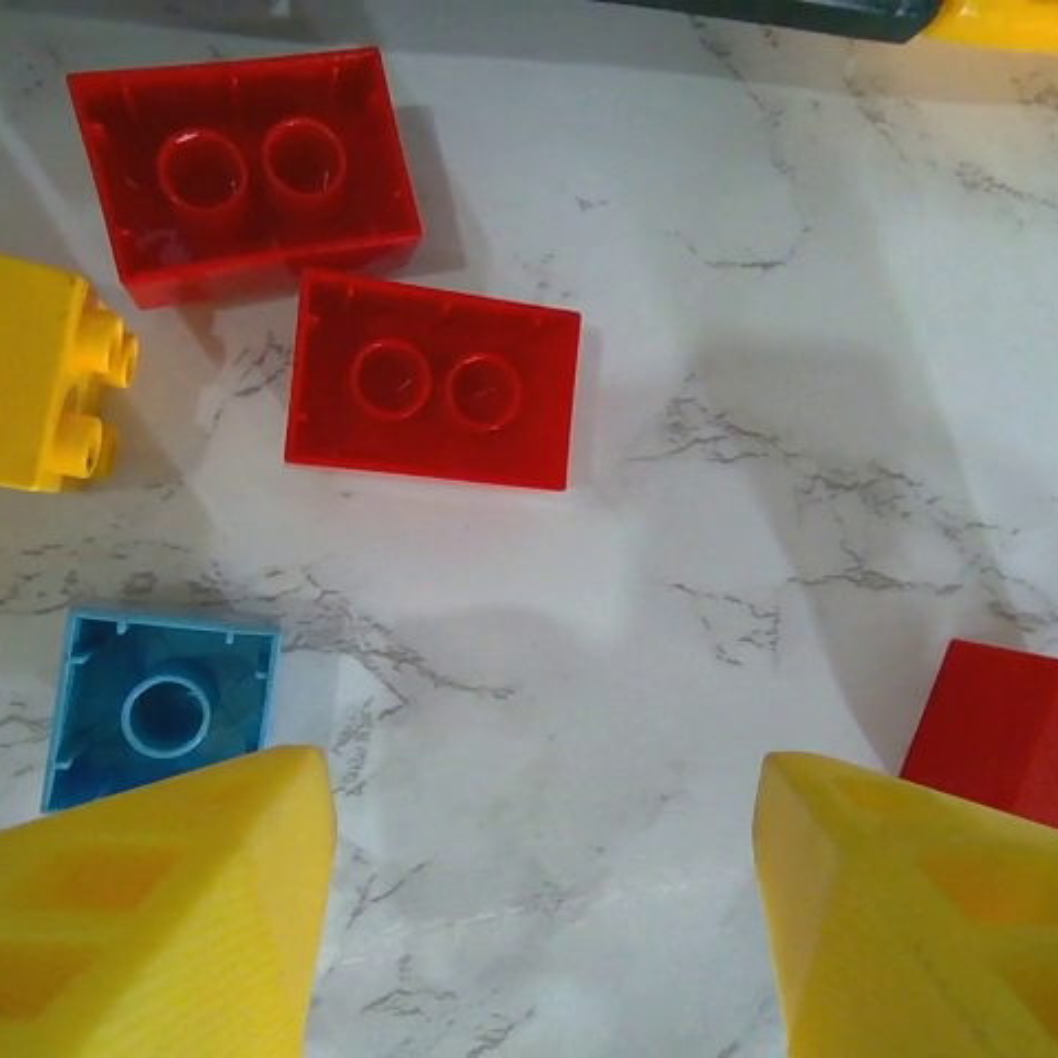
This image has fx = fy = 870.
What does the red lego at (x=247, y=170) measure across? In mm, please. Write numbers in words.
forty-seven millimetres
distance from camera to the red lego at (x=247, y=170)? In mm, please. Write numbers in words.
one hundred thirty-eight millimetres
